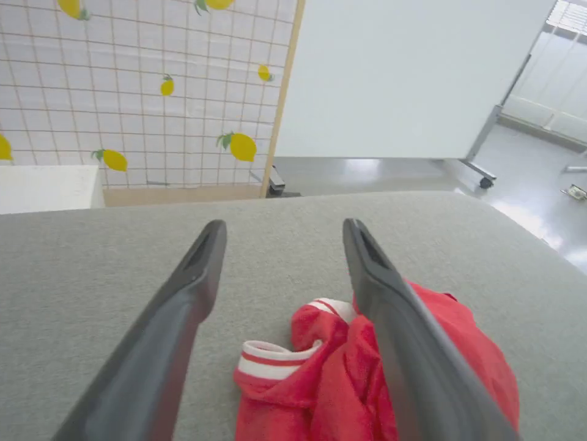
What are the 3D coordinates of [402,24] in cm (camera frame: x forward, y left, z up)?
(101.1, -37.4, 67.0)

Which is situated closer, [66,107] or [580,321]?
[580,321]

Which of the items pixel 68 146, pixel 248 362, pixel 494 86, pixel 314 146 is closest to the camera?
pixel 248 362

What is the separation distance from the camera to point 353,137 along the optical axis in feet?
4.083

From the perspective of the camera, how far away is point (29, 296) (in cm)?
20.9

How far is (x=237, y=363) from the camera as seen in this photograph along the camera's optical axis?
210mm

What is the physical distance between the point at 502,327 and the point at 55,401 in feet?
1.228

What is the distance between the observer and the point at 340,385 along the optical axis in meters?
0.164

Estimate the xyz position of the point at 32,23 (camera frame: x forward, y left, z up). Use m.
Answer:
(0.512, 0.503, 0.380)

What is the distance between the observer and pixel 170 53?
64.4 cm

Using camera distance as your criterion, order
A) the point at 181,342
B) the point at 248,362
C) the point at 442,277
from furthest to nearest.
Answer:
1. the point at 442,277
2. the point at 248,362
3. the point at 181,342

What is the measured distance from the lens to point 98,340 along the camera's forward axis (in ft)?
0.648

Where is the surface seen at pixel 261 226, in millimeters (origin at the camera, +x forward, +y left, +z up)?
(349, 37, -6)

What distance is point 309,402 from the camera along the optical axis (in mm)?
173

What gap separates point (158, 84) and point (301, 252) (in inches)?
23.43

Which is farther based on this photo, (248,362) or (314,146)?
(314,146)

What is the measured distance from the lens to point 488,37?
1186 mm

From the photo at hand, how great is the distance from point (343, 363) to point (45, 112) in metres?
0.798

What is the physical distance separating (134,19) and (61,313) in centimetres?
63.2

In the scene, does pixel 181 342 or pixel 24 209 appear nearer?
pixel 181 342

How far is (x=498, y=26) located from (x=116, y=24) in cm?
137.0

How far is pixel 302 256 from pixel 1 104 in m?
0.737

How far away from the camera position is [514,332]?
304mm
